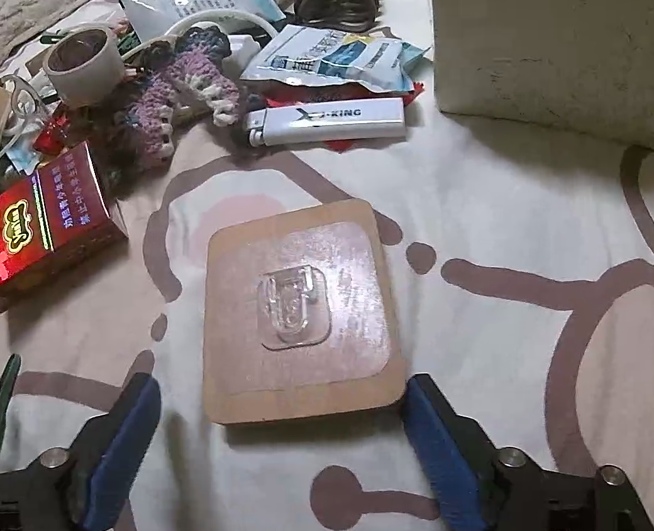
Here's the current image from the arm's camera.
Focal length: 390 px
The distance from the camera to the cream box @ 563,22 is 113 millimetres.
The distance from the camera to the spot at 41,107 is 183 millimetres.
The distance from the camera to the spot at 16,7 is 387 millimetres.
